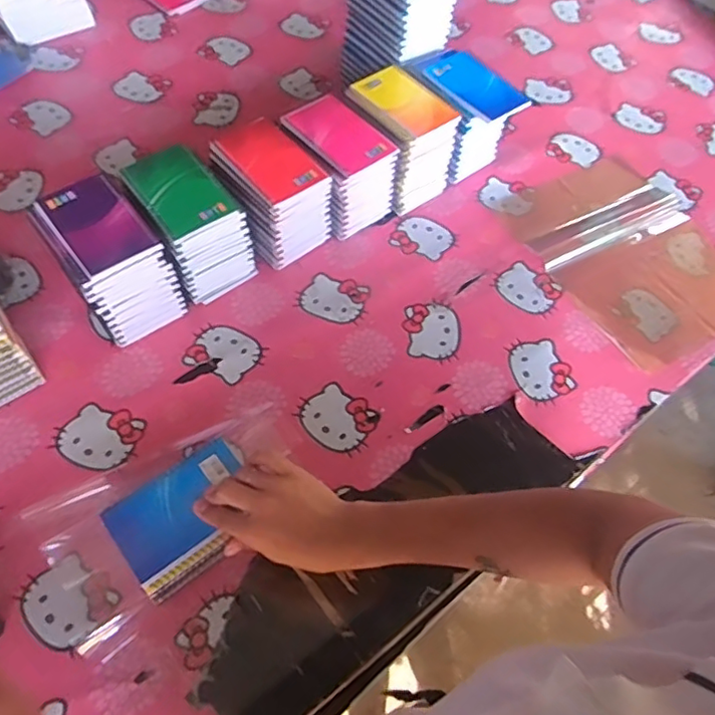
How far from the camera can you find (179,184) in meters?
0.676

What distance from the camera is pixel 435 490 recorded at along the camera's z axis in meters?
0.652

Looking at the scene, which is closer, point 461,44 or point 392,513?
point 392,513

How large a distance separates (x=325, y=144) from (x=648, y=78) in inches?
28.20

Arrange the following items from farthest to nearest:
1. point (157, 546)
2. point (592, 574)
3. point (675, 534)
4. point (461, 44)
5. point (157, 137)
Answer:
point (461, 44) → point (157, 137) → point (157, 546) → point (592, 574) → point (675, 534)

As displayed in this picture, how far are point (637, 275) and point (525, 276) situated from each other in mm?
164

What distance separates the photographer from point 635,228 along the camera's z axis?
881 millimetres

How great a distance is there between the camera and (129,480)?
64.1 centimetres

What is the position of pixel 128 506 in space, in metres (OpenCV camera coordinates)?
(-0.215, 0.140, 0.566)

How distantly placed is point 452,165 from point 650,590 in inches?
26.36

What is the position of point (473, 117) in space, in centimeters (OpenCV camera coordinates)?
(15.5, -32.1, 81.0)

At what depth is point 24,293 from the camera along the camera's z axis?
0.753 meters

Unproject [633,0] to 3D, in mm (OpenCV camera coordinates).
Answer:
(576, -746, 1264)

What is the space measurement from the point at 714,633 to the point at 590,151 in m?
0.873

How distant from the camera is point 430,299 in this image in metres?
0.793

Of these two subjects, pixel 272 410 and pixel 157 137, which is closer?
pixel 272 410

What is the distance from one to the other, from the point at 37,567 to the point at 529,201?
0.781 meters

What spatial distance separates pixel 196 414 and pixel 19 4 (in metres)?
0.766

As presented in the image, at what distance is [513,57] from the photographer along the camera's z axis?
44.61 inches

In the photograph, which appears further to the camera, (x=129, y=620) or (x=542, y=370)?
(x=542, y=370)

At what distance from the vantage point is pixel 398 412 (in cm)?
70.5

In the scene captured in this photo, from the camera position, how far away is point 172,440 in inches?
26.32

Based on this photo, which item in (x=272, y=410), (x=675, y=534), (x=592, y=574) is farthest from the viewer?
(x=272, y=410)
